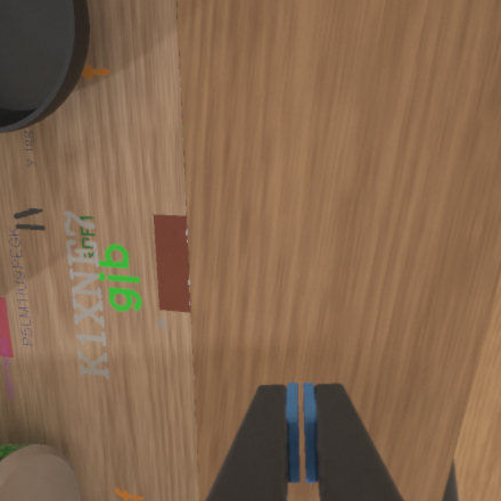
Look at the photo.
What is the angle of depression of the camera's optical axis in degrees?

68 degrees

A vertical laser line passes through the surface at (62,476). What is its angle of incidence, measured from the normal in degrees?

90 degrees

